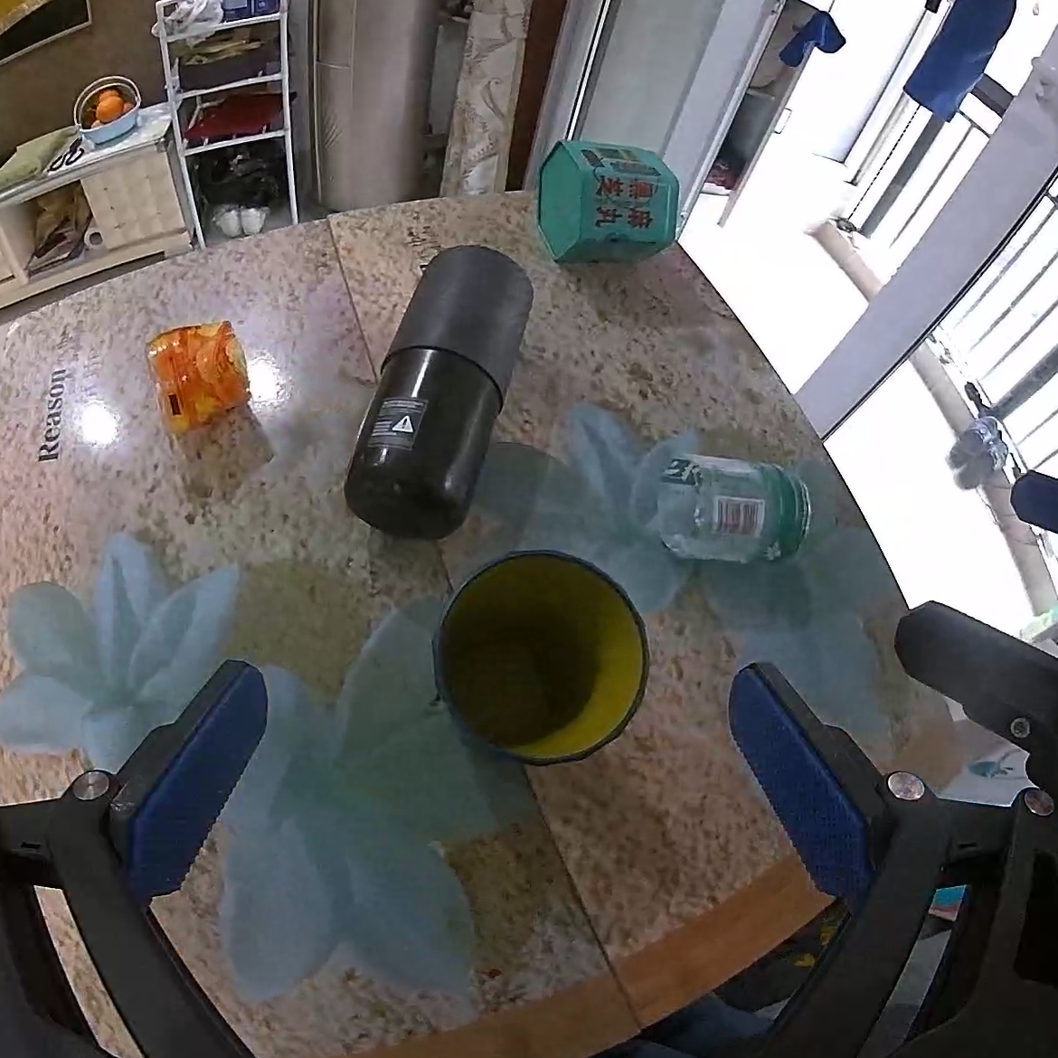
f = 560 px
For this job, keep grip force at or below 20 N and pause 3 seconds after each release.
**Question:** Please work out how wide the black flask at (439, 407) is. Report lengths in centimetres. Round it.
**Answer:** To grasp the black flask at (439, 407), the gripper must open about 7 centimeters.

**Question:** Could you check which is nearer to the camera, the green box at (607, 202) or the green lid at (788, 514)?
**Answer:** In this photo, of the green box at (607, 202) and the green lid at (788, 514), the one closer to the camera is the green lid.

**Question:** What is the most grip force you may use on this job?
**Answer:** I may use at most 20 N of grip force.

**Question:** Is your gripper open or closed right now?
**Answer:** Open

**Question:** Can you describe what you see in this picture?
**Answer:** My open gripper is over a speckled stone-look table with a floral pattern, holding a yellow-lined cup, a black bottle, an orange packet, a clear jar with a green lid and a green six-sided box, with shelves and a bright balcony behind.

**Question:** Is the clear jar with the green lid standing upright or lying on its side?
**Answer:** The clear jar is lying on its side.

